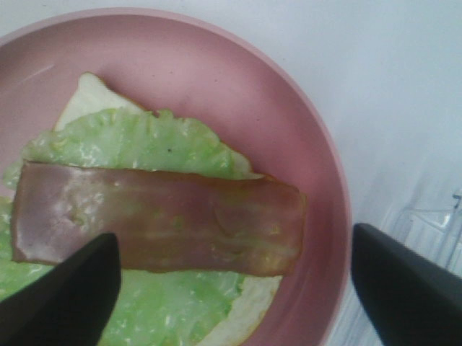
How far should the end effector advance along its axis to be level with the longer bacon strip (cm)? Just the number.
Answer: 3.3
Would moving the gripper 5 cm in its pointing direction leave it still before the plate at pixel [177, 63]? Write 1 for yes and 0 for no.
Answer: 1
In the wrist camera image, what side-to-side and up-down translation aligns the tool tip with the plate (cm)?
Answer: 2.6 left and 5.2 up
What is the lateral distance, with direction, from the gripper tips to the longer bacon strip (cm)?
Answer: 2.4 left
